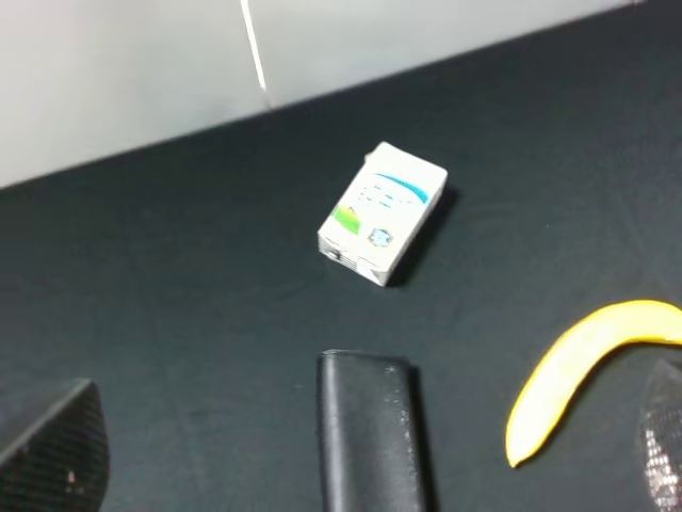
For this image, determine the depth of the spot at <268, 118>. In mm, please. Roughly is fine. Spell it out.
Six hundred twenty-one millimetres
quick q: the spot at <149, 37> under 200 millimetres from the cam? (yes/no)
No
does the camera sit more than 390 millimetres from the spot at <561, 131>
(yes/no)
Yes
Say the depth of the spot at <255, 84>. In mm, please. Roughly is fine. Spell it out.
Six hundred one millimetres
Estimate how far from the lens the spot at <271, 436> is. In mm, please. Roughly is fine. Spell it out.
Four hundred ninety-nine millimetres
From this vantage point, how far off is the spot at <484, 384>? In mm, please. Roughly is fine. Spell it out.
Five hundred fifteen millimetres
